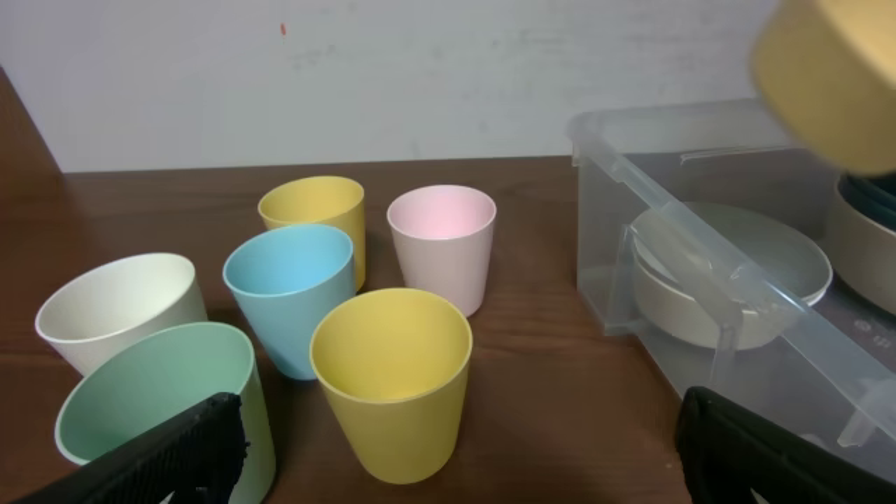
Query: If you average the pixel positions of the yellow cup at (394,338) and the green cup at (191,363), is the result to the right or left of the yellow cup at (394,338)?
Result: left
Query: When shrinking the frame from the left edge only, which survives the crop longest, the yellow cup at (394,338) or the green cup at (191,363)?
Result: the yellow cup
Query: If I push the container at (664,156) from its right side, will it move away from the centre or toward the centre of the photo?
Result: toward the centre
